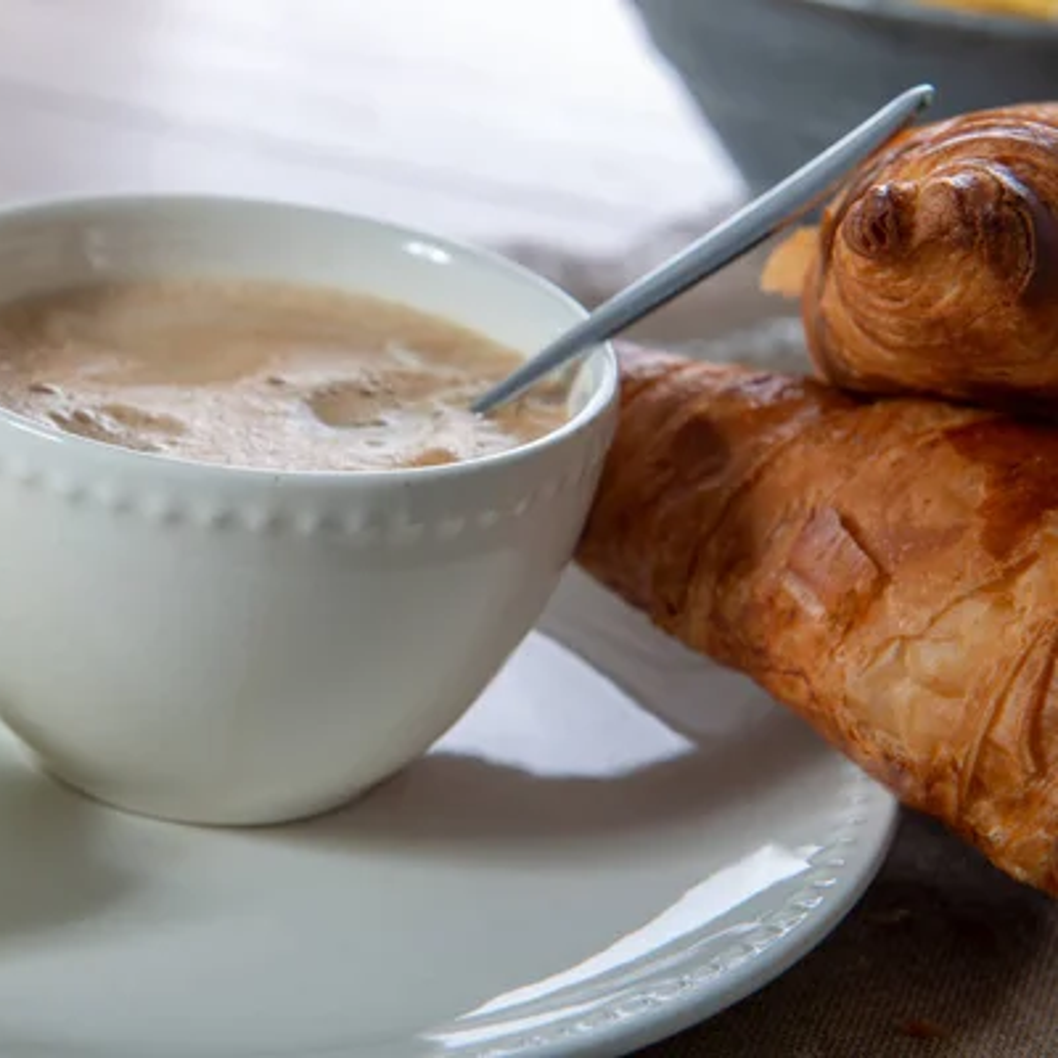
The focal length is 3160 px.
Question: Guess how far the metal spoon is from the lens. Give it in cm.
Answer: 43.0 cm or so.

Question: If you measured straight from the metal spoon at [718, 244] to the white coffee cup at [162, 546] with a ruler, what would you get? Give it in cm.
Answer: About 9.4 cm.

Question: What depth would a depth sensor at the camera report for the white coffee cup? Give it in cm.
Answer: Roughly 38.9 cm.

